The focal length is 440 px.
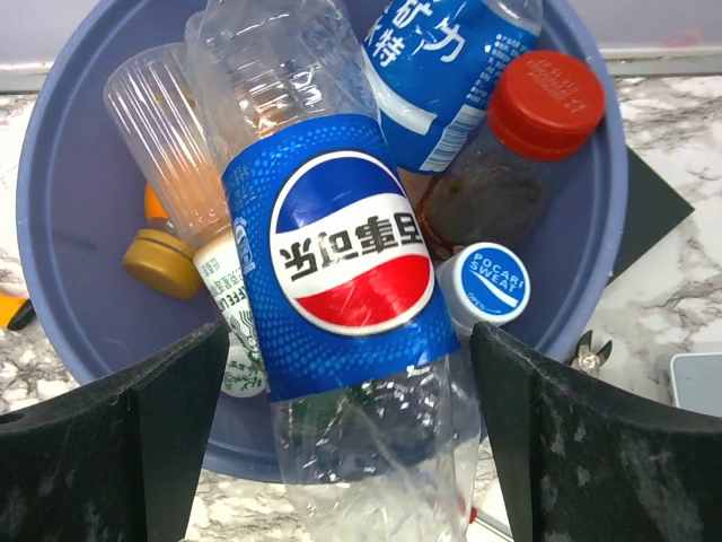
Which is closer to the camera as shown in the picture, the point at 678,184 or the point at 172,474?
the point at 172,474

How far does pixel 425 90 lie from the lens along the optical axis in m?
0.169

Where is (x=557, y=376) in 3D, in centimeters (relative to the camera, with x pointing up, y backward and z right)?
(-2.2, -9.3, 4.1)

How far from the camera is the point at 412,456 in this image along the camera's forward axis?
4.94 inches

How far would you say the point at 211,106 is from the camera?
145 millimetres

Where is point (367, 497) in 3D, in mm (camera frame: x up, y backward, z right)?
(-65, -129, 1)

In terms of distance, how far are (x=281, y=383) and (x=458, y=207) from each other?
12.6 cm

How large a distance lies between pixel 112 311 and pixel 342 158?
0.460 feet

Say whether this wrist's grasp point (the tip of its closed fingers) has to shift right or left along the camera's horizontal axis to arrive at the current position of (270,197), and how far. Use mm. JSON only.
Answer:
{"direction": "left", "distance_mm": 21}

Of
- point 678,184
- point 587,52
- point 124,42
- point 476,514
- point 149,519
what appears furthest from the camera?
point 678,184

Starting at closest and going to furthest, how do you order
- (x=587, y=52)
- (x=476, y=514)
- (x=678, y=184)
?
(x=587, y=52), (x=476, y=514), (x=678, y=184)

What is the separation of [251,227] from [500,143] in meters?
0.105

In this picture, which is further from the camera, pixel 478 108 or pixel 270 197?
pixel 478 108

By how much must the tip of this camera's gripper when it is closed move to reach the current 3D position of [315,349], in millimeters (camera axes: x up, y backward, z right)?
(-1, 28, -8)

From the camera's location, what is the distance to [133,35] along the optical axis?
0.202m

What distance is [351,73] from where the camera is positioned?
14.4cm

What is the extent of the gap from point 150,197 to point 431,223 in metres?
0.144

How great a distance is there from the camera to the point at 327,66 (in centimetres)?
14.0

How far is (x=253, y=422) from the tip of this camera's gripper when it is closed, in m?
0.066

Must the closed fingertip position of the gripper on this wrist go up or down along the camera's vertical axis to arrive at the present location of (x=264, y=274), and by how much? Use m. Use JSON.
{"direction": "up", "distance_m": 0.019}

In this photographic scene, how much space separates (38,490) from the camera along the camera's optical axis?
0.064 metres

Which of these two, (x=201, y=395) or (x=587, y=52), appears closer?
(x=201, y=395)

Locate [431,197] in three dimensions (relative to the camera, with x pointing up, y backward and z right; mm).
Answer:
(38, -220, 33)

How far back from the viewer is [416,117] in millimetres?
176

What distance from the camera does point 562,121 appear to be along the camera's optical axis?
154mm

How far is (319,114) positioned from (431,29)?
59mm

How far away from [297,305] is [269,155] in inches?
1.78
